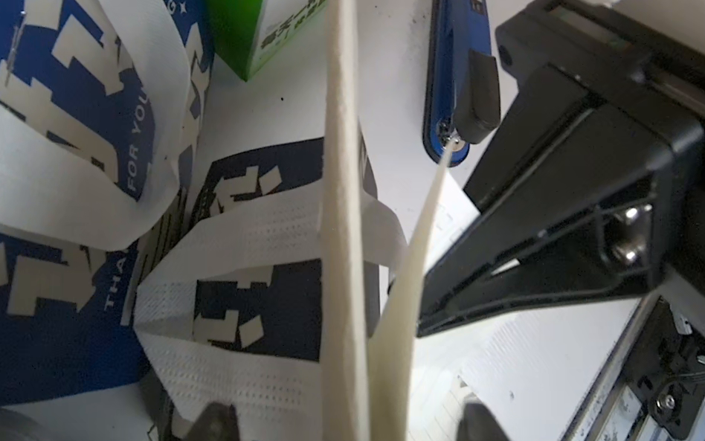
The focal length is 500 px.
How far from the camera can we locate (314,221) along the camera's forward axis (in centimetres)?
18.1

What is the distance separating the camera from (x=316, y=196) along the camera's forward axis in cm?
18.3

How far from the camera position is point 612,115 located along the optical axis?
0.136 meters

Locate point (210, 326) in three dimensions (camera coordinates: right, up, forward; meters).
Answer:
(-0.055, -0.037, 0.201)

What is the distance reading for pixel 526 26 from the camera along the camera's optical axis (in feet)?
0.537

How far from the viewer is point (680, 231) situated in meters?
0.154

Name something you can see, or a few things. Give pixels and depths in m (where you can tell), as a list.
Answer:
- thin white paper receipt [397, 358]
- blue stapler [456, 65]: 0.388 m

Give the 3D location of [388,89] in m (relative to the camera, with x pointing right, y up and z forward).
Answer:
(0.030, 0.102, 0.402)

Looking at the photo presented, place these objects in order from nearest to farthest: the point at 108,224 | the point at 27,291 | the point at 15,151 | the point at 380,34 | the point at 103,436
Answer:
the point at 15,151 < the point at 27,291 < the point at 108,224 < the point at 103,436 < the point at 380,34

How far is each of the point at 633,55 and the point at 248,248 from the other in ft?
0.476

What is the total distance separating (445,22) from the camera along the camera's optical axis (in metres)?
0.415

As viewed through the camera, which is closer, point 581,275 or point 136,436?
point 581,275

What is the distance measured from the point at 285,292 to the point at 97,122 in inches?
3.80

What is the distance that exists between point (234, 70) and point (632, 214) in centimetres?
27.4

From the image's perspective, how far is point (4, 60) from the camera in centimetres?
14.2

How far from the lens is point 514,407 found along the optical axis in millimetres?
390

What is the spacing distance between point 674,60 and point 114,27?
18.3cm

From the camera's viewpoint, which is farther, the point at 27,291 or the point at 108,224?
the point at 108,224
